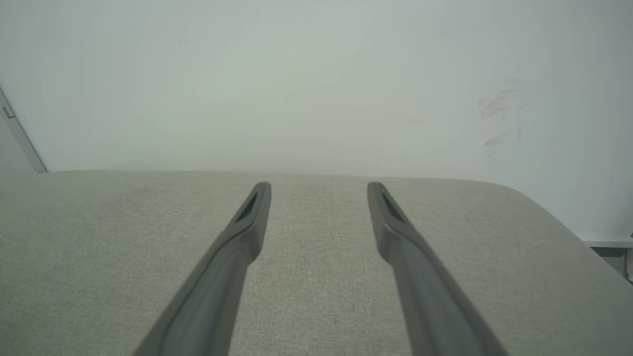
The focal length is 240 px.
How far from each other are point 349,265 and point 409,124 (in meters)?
0.435

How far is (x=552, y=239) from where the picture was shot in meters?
0.311

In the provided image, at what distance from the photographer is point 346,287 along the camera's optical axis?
24.5 cm

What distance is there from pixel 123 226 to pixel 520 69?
807 millimetres

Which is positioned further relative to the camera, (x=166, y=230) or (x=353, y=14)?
(x=353, y=14)

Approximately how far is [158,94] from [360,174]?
1.893 ft

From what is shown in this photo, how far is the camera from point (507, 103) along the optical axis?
54.4 centimetres

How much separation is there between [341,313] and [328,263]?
0.193 ft

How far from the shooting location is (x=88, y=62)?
601mm

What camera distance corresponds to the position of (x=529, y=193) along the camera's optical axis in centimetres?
63.4

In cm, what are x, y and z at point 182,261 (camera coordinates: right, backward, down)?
(-15.3, -27.4, 10.0)

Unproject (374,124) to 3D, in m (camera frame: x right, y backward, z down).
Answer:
(0.148, -0.597, -0.126)

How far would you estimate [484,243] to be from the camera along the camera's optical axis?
0.989 feet

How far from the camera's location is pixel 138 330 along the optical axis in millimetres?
208

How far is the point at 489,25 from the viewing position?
1.587 feet

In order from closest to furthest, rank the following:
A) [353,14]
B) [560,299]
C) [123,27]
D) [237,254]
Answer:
[237,254] < [560,299] < [353,14] < [123,27]

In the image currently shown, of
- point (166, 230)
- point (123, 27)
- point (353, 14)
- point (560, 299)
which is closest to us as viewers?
point (560, 299)

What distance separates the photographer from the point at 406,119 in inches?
22.98

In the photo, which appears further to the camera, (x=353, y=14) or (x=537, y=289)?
(x=353, y=14)

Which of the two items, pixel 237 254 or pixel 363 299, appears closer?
pixel 237 254

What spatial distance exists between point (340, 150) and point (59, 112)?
2.749 feet

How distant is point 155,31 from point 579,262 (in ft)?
2.882

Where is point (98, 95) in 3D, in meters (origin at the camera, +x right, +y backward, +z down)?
(-0.598, -0.640, -0.219)
